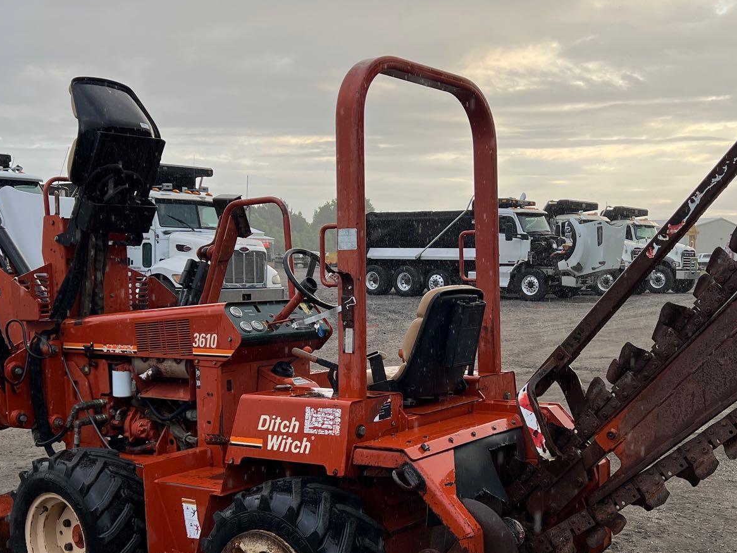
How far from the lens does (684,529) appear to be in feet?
19.5

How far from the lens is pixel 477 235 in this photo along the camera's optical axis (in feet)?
15.4

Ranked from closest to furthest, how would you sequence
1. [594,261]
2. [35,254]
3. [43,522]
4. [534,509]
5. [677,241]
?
[677,241], [534,509], [43,522], [35,254], [594,261]

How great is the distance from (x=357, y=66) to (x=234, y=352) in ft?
5.37

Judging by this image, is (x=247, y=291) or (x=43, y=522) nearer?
(x=43, y=522)

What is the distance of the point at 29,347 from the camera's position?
228 inches

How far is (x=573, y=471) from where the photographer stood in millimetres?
4041

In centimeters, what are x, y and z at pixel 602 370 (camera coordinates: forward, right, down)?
(1243, 334, 134)

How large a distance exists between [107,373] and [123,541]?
1.37 m

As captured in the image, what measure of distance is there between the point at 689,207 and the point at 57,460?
3498 mm

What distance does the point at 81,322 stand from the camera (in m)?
5.74

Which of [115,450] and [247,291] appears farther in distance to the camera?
[247,291]

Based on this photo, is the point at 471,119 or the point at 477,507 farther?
the point at 471,119

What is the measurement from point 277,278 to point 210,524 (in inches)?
570

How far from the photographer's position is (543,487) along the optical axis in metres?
4.19

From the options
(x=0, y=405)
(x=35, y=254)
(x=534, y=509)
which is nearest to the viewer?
(x=534, y=509)

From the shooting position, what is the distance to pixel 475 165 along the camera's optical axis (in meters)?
4.81

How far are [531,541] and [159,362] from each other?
8.02 feet

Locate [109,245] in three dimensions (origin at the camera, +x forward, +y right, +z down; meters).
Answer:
(5.95, -1.67, -0.19)

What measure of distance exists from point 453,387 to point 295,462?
37.0 inches

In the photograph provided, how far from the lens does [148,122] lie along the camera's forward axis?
6063 mm

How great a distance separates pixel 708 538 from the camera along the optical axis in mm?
5723

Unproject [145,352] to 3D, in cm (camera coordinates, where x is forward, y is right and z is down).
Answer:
(526, -128, 44)
